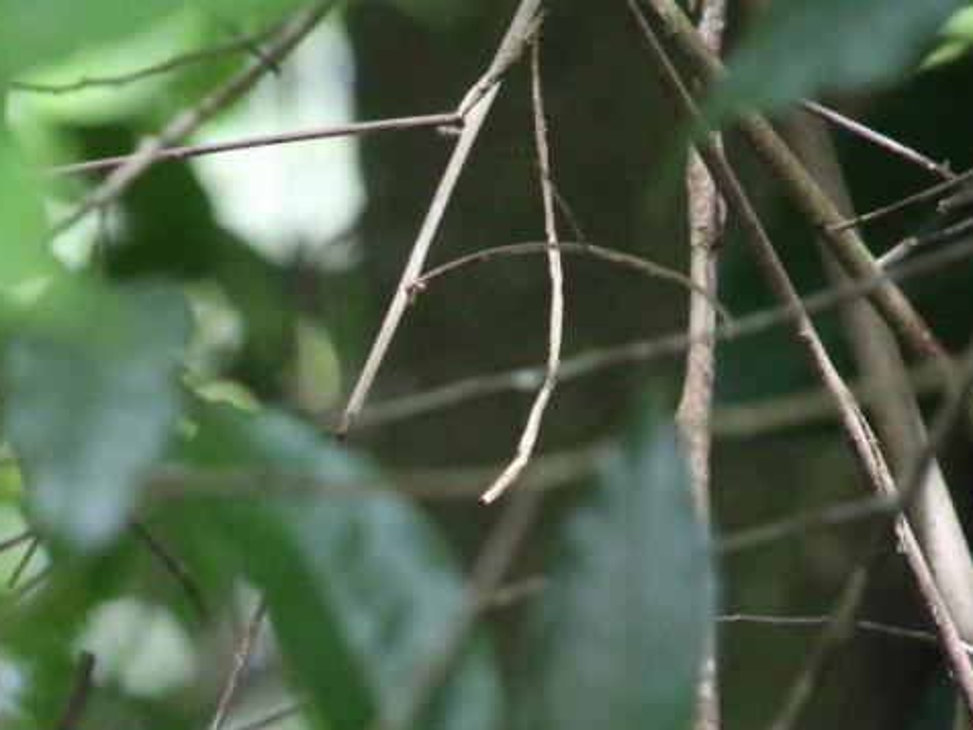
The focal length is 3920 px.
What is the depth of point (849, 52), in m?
1.077
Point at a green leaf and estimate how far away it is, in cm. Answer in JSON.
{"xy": [614, 696], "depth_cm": 100.3}
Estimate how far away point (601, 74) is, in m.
2.236
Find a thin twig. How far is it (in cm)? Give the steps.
Position in the image: (557, 291)
Opposite edges: (499, 495), (536, 25)
Size in pixels = √((536 − 499)² + (495 − 25)²) = 471 px
True size ≈ 18.1 cm
Distance from the camera = focal length × true size ÷ size in pixels = 3920 × 18.1 ÷ 471 = 150.6 cm
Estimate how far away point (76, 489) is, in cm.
100.7
